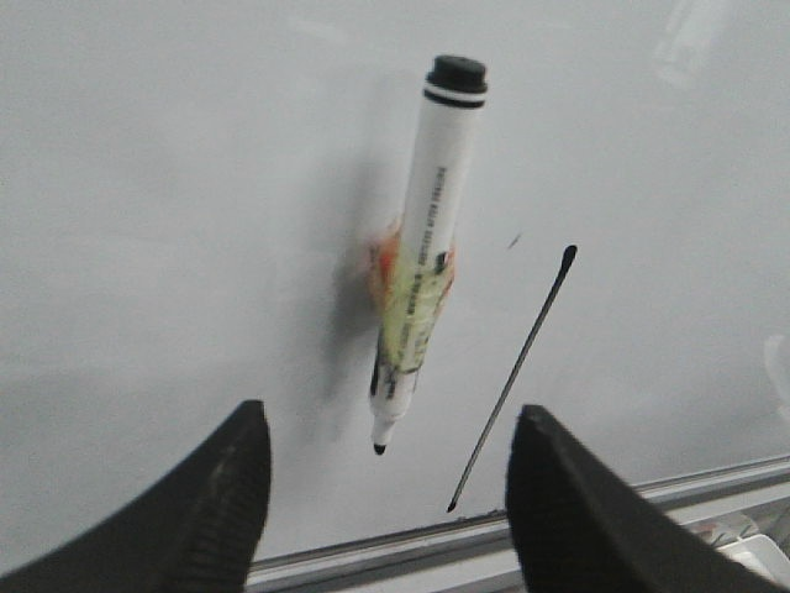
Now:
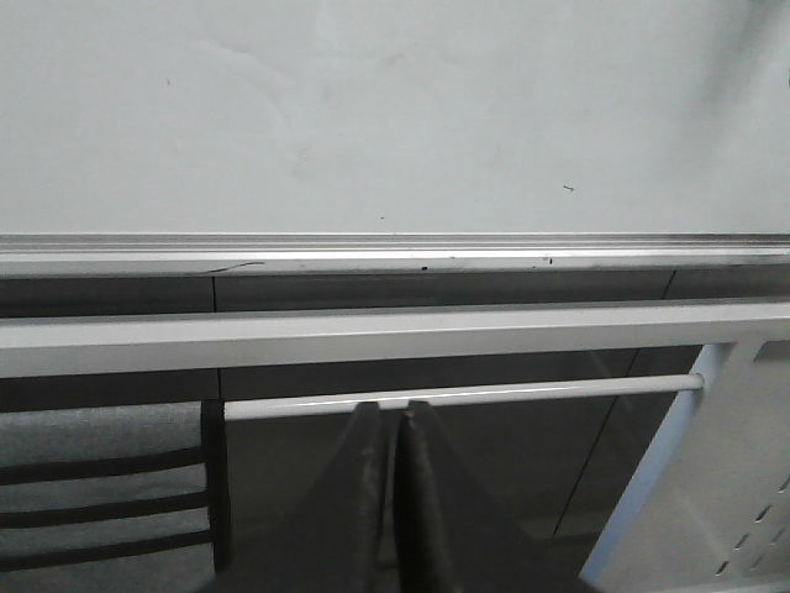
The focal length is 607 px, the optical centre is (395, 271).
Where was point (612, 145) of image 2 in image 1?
hidden
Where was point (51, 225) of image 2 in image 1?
out of view
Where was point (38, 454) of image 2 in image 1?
out of view
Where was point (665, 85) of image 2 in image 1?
hidden
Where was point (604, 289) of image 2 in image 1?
out of view
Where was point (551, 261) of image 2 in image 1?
out of view
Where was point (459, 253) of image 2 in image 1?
out of view
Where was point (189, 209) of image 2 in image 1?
out of view
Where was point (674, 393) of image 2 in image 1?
out of view
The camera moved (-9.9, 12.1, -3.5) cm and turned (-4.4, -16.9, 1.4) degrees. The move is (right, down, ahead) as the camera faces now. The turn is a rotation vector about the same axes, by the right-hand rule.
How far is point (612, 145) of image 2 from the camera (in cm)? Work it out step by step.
Match in image 1: hidden, so can't triangulate
Depth by eye ≈ 26.8 cm
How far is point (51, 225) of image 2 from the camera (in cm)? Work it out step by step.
Match in image 1: out of view, so can't triangulate
Depth by eye ≈ 24.1 cm
